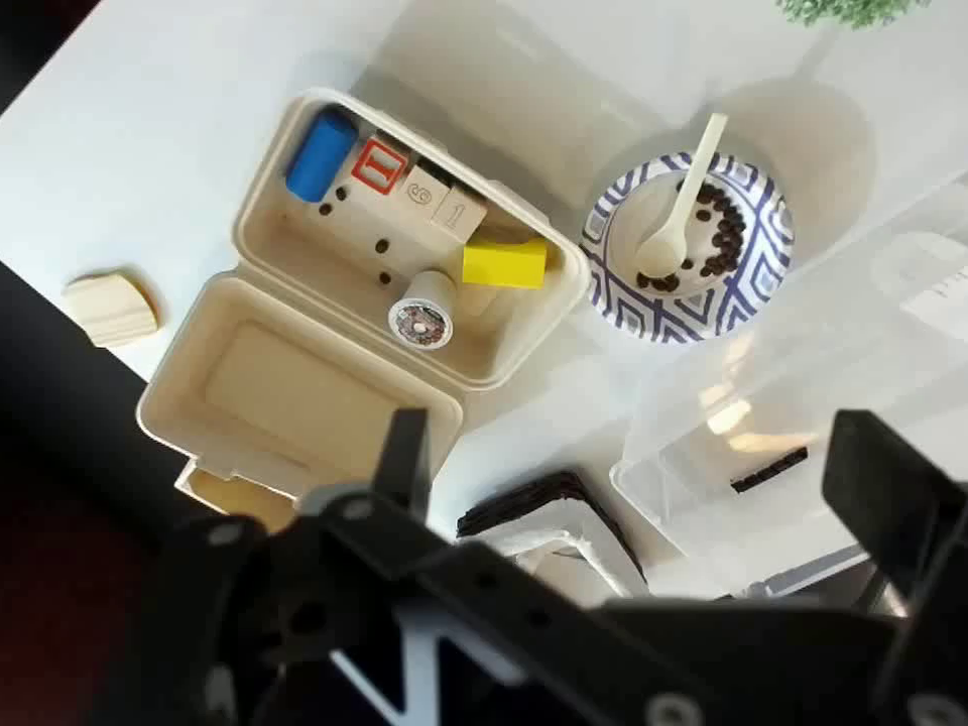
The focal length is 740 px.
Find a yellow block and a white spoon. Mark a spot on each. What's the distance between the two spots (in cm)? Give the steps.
Yellow block: at (500, 263), depth: about 54.5 cm
White spoon: at (661, 253), depth: about 56.2 cm
Offset in the image plane: about 12.3 cm
Depth offset = 56.2 - 54.5 = 1.7 cm
Distance = sqrt(offset in the image plane^2 + depth offset^2) = sqrt(12.3^2 + 1.7^2) = 12.4 cm
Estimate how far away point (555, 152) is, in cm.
53.0
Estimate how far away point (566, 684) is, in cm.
7.2
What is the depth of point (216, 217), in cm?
58.3
